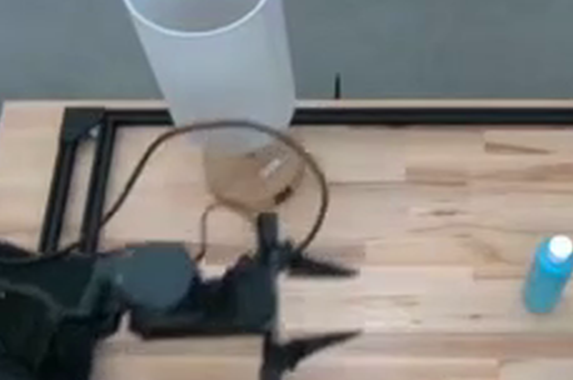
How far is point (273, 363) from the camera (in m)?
0.732
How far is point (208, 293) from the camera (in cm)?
74.4
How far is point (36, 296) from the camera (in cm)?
72.3
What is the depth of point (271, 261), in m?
0.785
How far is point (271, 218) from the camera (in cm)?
77.0
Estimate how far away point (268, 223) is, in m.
0.768
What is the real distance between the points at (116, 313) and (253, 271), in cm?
12.9
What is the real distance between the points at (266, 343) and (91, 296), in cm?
16.6
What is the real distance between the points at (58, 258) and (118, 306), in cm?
8.0
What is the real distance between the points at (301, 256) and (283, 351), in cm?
9.4
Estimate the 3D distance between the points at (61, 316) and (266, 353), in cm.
19.0
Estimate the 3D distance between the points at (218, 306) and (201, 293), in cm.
2.1
